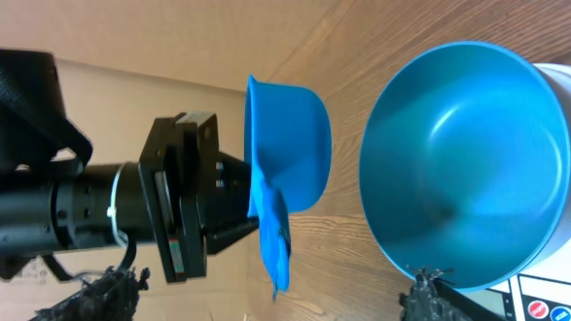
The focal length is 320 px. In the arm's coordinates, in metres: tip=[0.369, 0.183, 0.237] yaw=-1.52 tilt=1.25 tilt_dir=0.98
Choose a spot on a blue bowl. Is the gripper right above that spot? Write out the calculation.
Blue bowl: pixel (467, 154)
Where the gripper would land: right of the picture
Gap right in the picture ≈ -0.086 m
Gap up in the picture ≈ 0.081 m
Picture right, in the arm's axes = (cos(yaw), sin(yaw)) = (cos(-1.52), sin(-1.52)) = (0.051, -0.999)
Picture up, in the arm's axes = (-sin(yaw), cos(yaw)) = (0.999, 0.051)
Move = gap right × picture right + gap up × picture up = -0.086 × (0.051, -0.999) + 0.081 × (0.999, 0.051) = (0.077, 0.090) m
Goal = tip + move = (0.369, 0.183) + (0.077, 0.090) = (0.446, 0.273) m
Length of the move = √(0.077² + 0.090²) = 0.118 m
Lined up (within 0.02 m)? 0.118 ≥ 0.02, so no
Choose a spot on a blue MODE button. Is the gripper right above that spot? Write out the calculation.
Blue MODE button: pixel (562, 315)
Where the gripper would land: right of the picture
Gap right in the picture ≈ -0.043 m
Gap up in the picture ≈ -0.038 m
Picture right, in the arm's axes = (cos(yaw), sin(yaw)) = (cos(-1.52), sin(-1.52)) = (0.051, -0.999)
Picture up, in the arm's axes = (-sin(yaw), cos(yaw)) = (0.999, 0.051)
Move = gap right × picture right + gap up × picture up = -0.043 × (0.051, -0.999) + (-0.038) × (0.999, 0.051) = (-0.040, 0.041) m
Goal = tip + move = (0.369, 0.183) + (-0.040, 0.041) = (0.329, 0.224) m
Length of the move = √((-0.040)² + 0.041²) = 0.057 m
Lined up (within 0.02 m)? 0.057 ≥ 0.02, so no
